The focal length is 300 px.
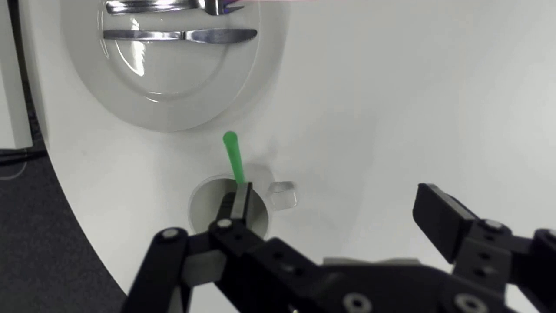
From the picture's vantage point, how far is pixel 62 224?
4.907 feet

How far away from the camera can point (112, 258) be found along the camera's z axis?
0.47m

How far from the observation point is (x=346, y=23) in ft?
1.11

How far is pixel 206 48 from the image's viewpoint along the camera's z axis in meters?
0.36

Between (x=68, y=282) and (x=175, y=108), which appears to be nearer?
(x=175, y=108)

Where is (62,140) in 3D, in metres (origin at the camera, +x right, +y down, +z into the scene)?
(-0.308, -0.023, 0.435)

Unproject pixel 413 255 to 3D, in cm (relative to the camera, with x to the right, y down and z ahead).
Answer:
(17.9, 12.7, 38.0)

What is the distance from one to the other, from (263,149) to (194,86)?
0.12 m

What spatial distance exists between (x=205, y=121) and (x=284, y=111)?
99 mm

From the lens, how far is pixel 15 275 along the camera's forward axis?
1629 mm

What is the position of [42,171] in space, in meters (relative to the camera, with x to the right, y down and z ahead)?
(-1.128, 0.075, 1.452)

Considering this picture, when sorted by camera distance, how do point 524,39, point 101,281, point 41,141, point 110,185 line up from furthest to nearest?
point 101,281
point 41,141
point 110,185
point 524,39

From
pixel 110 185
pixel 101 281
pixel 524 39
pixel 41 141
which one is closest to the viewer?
pixel 524 39

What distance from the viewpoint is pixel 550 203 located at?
34.1 centimetres

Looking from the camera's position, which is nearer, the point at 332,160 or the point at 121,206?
the point at 332,160

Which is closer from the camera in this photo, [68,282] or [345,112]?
[345,112]

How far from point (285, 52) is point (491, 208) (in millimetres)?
307

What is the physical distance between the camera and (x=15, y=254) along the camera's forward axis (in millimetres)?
1595

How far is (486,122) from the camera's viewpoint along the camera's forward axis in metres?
0.33

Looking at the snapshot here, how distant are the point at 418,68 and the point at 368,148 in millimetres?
104

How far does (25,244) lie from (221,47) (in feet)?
6.01

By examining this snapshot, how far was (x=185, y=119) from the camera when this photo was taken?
1.229ft

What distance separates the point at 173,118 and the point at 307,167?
0.596 feet
